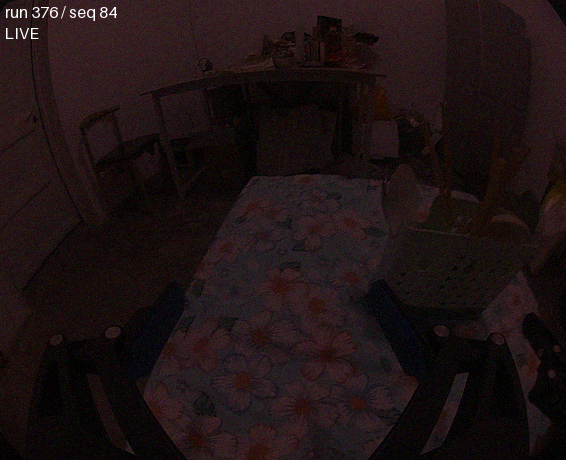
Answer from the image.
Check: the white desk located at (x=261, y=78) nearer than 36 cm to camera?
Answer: No.
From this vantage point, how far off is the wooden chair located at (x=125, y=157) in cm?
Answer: About 104 cm.
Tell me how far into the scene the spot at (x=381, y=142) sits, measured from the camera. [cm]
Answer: About 157 cm.
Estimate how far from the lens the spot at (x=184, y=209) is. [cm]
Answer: About 131 cm.
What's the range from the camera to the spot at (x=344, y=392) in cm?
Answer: About 19 cm.
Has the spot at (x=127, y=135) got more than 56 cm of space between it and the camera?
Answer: Yes.
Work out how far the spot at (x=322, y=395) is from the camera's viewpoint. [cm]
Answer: About 19 cm.
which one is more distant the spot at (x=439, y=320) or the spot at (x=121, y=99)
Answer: The spot at (x=121, y=99).
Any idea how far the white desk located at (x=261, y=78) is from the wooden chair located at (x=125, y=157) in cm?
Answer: About 86 cm.
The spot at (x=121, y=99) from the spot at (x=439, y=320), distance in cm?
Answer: About 199 cm.
